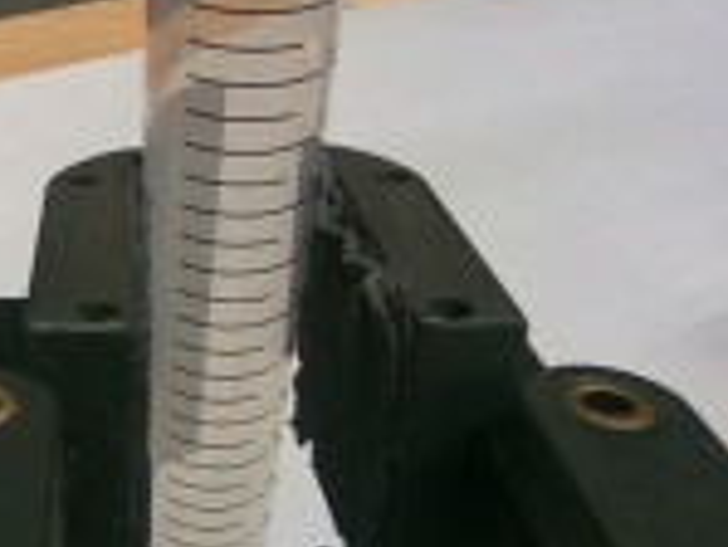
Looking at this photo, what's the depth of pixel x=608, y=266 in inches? 15.9 inches
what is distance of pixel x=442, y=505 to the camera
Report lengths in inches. 3.1 inches
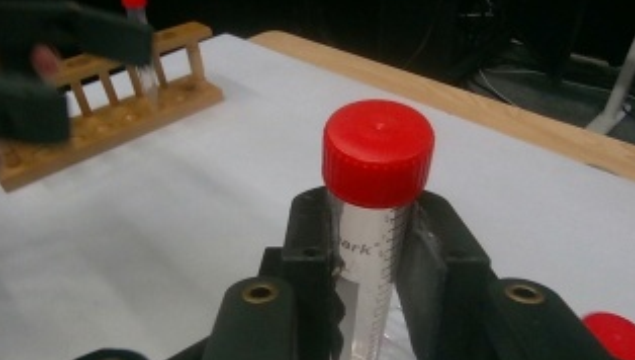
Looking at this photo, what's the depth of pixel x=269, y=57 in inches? 24.4 inches
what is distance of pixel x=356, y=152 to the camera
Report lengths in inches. 2.6 inches
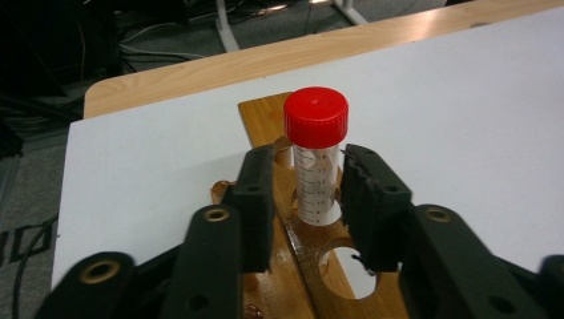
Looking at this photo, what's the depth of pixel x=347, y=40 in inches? 15.8 inches
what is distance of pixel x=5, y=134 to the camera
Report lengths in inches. 41.0 inches
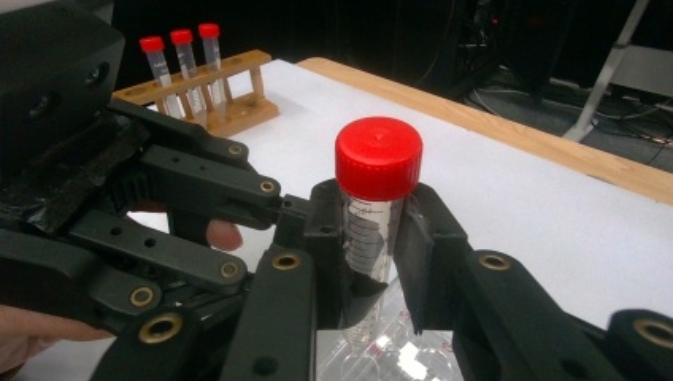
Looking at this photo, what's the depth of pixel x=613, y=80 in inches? 55.1 inches
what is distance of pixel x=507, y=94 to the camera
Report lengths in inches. 73.5 inches
